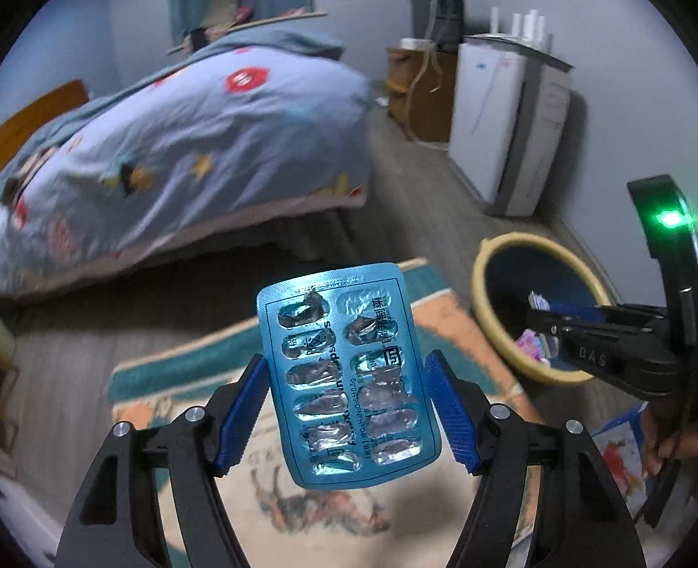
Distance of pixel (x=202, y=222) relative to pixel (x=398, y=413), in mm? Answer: 461 mm
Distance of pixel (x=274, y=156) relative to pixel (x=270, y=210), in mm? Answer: 90 mm
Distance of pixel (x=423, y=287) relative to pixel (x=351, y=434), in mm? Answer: 290 mm
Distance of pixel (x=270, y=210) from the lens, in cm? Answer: 42.4 cm
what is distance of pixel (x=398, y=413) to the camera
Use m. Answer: 0.106 m
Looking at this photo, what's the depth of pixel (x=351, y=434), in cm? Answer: 10.2 cm
